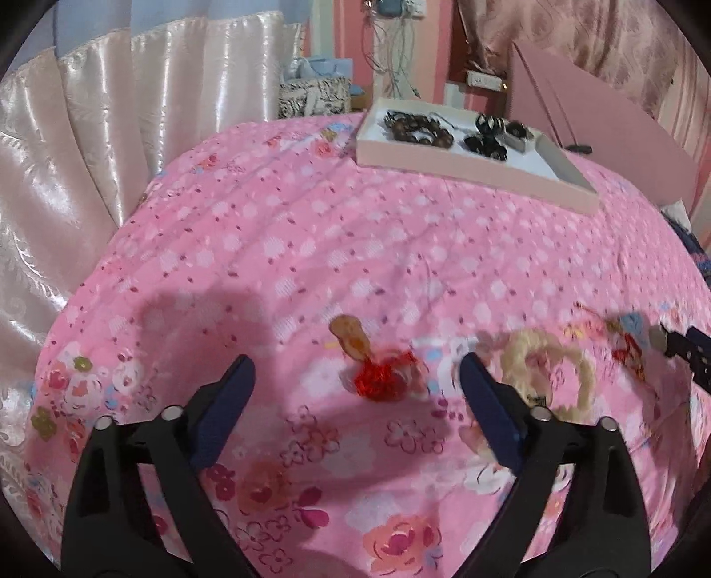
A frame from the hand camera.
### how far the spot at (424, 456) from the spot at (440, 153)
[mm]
279 mm

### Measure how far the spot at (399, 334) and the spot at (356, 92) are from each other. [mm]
845 mm

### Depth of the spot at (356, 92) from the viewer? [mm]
720 mm

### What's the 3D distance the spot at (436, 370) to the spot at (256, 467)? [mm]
112 mm

